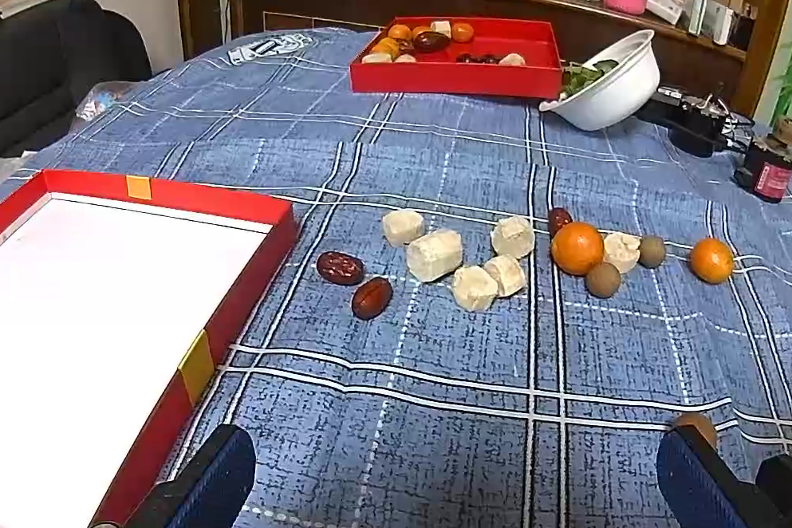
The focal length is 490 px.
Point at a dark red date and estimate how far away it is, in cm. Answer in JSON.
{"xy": [335, 267], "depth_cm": 27.5}
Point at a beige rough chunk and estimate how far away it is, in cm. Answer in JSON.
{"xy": [433, 256], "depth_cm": 27.9}
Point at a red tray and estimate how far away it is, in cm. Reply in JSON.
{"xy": [437, 72], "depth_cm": 49.4}
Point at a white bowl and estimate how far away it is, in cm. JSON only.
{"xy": [628, 87], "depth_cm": 41.3}
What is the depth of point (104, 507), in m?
0.140
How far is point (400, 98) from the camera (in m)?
0.502
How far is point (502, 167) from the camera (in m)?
0.383
